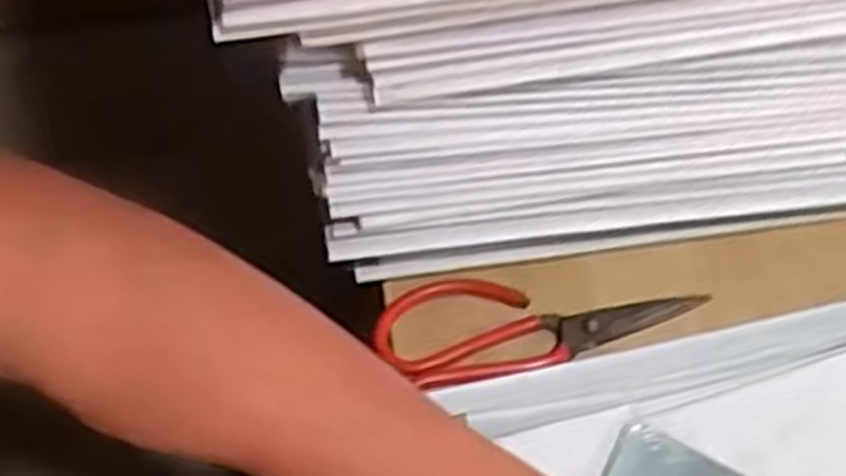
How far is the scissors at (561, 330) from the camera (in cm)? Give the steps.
Edge pixels: (379, 356), (709, 296)
Actual size across the line of sight ≈ 17.7 cm
Apparent size = √((709 − 379)² + (356 − 296)²) = 335 px
Focal length ≈ 980 px
Distance = focal length × actual size ÷ apparent size = 980 × 17.7 ÷ 335 = 51.8 cm
